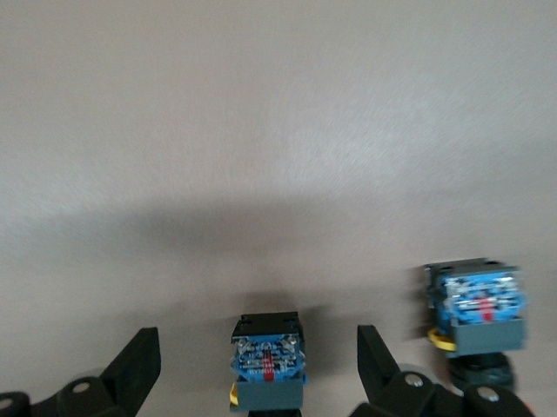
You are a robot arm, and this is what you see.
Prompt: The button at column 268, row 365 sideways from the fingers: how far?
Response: 0.2 inches right.

